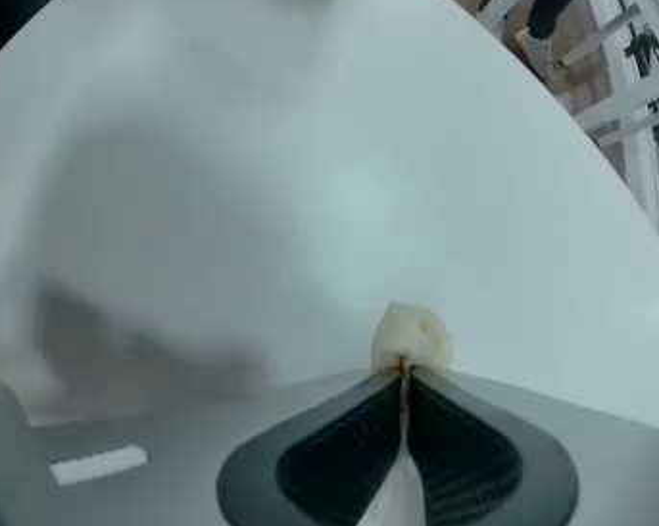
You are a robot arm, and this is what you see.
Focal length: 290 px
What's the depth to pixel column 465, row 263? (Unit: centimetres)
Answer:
Somewhere near 11.2 cm.
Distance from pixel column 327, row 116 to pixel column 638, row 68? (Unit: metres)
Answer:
Looks like 2.227 m.
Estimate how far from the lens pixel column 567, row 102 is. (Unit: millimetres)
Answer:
That's 1015 mm.
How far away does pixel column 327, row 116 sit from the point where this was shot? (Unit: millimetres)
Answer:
It's roughly 110 mm from the lens.
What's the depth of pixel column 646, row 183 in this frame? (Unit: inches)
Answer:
The depth is 36.2 in.
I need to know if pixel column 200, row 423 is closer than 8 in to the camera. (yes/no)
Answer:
Yes.
